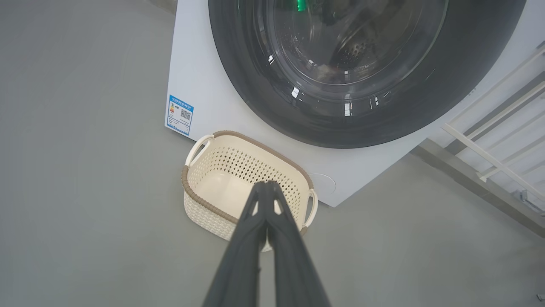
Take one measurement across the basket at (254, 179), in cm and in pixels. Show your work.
Actual span ≈ 23.0 cm
Endpoints: (225, 238), (270, 148)
Span in pixels = √((270 - 225)² + (238 - 148)²) = 101 px
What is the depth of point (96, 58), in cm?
63.0
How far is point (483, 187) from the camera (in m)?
1.246
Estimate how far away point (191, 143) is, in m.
0.593
